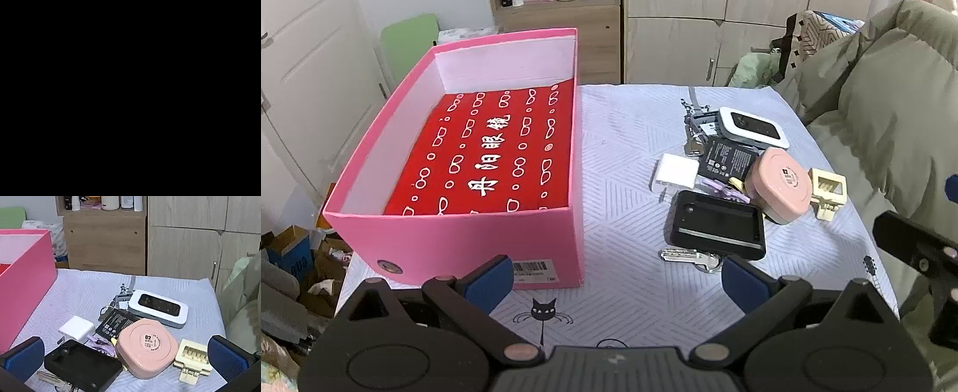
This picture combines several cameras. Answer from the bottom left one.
> I'm about to grab the pink case @ (148, 348). How wide is it (cm)? Return JSON.
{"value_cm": 7.4}
